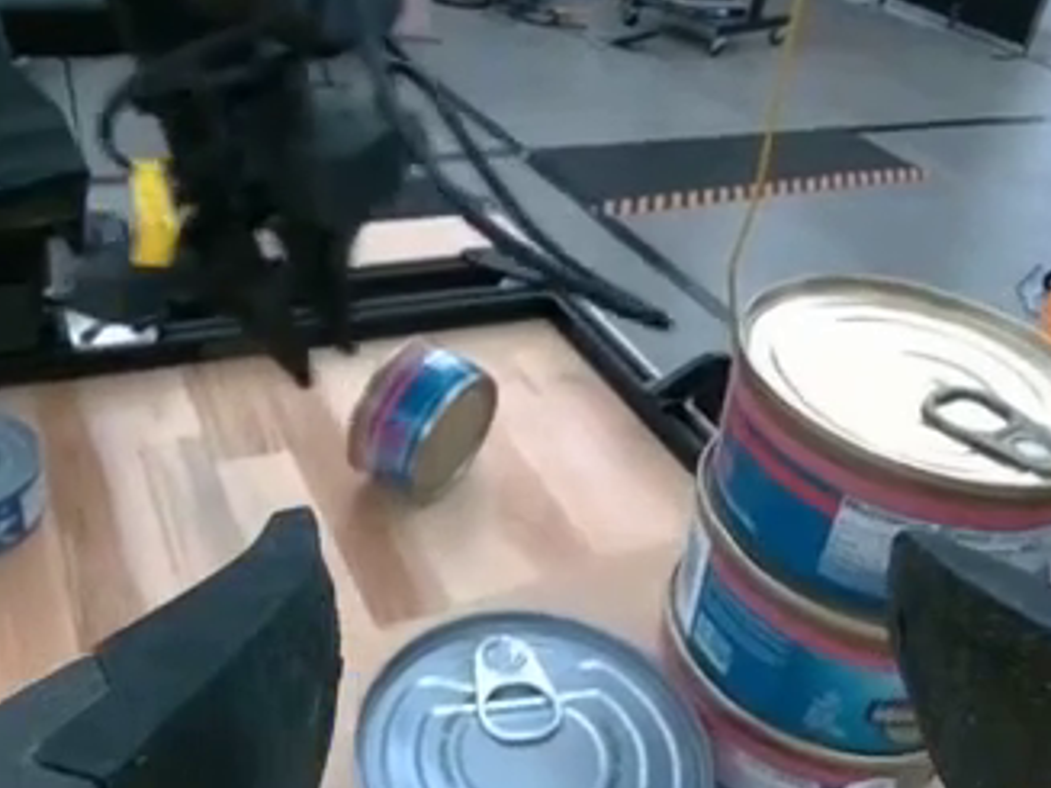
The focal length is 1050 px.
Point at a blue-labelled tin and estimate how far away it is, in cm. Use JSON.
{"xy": [795, 657], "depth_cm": 23.3}
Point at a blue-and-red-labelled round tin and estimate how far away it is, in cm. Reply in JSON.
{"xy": [917, 419], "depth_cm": 21.8}
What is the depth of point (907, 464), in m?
0.199
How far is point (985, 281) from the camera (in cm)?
305.5
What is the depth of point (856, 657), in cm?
22.7
